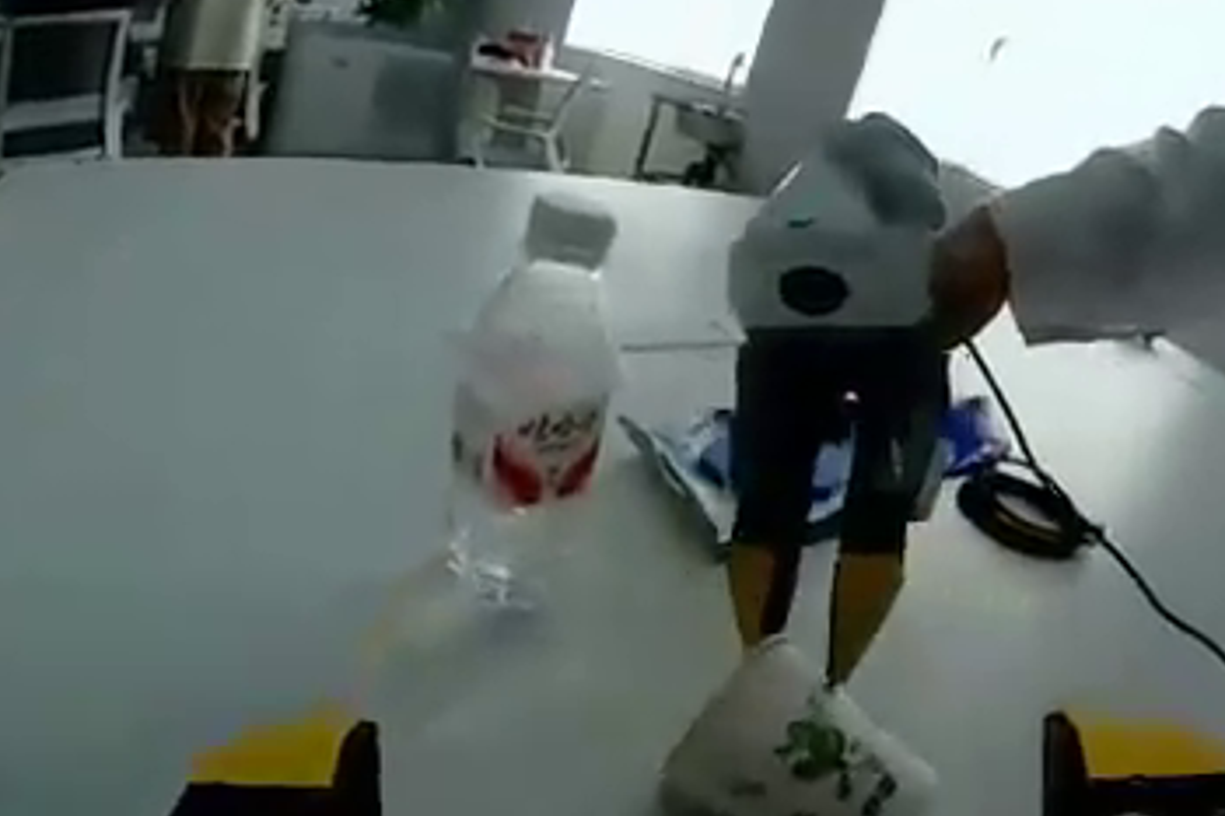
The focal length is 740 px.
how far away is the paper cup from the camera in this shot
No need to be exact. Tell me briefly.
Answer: I'd estimate 22cm.
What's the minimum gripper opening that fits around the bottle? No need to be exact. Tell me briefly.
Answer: Probably around 6cm.
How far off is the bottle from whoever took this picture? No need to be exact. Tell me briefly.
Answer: That's 26cm.
